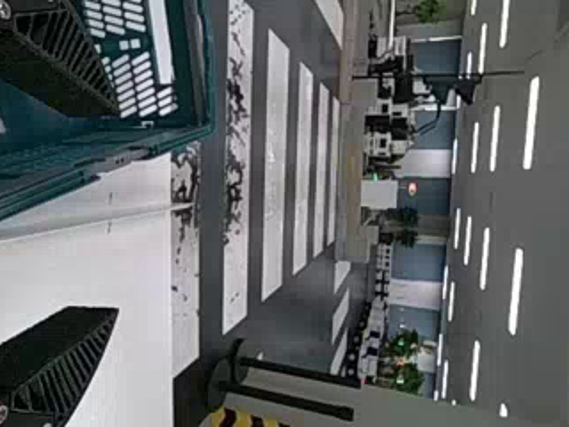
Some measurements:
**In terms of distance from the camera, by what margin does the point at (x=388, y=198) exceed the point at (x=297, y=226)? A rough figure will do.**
4.6 meters

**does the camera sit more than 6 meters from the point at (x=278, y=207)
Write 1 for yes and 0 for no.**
0

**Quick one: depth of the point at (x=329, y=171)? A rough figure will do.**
5.8 meters

